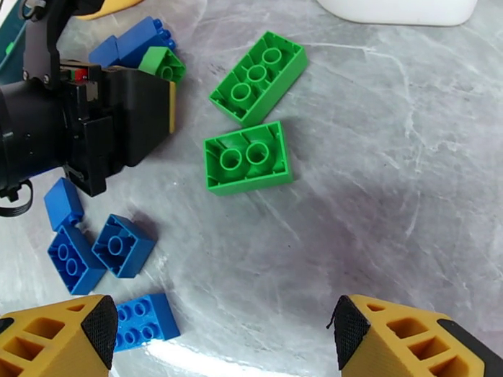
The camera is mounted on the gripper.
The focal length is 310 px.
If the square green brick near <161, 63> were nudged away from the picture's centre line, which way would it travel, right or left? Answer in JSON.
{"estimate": "left"}

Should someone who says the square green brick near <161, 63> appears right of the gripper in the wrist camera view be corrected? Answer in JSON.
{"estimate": "yes"}

